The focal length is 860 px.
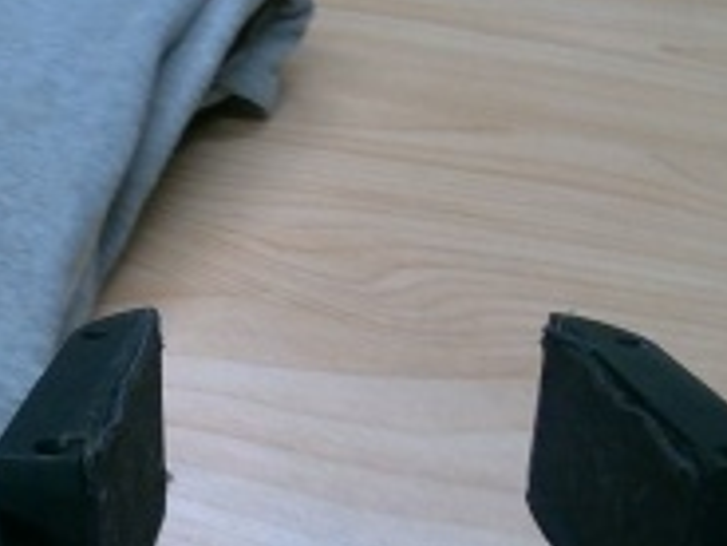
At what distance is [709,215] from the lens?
0.26 meters

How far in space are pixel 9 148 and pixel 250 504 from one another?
0.12 m

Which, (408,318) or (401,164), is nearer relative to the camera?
(408,318)

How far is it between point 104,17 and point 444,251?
0.389ft

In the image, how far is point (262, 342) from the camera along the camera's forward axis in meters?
0.22

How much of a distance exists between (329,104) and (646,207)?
10.6 cm

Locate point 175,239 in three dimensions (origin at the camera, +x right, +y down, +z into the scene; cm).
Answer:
(-5.5, -1.0, 24.8)

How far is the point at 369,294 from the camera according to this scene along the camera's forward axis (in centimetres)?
23.2

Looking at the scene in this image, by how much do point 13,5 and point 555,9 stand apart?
0.19 m

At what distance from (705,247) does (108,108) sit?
16.4 centimetres

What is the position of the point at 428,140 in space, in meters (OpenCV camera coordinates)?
(0.020, -0.041, 0.281)

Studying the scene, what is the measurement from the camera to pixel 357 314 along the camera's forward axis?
0.23 meters

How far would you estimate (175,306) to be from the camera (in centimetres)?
22.9

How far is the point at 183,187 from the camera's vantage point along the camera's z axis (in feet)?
0.87

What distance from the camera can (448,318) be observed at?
0.742 ft

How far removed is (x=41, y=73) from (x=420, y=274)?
0.390ft

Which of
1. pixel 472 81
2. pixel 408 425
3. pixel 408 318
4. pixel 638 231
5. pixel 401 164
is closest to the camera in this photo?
pixel 408 425

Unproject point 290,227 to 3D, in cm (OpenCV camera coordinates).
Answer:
(-2.2, -1.3, 25.2)

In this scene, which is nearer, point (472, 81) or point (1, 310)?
point (1, 310)

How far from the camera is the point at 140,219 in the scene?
0.833ft

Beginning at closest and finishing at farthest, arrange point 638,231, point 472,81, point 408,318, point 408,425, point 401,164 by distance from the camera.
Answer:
1. point 408,425
2. point 408,318
3. point 638,231
4. point 401,164
5. point 472,81

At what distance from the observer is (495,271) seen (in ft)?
0.78

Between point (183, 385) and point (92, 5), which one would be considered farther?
point (92, 5)
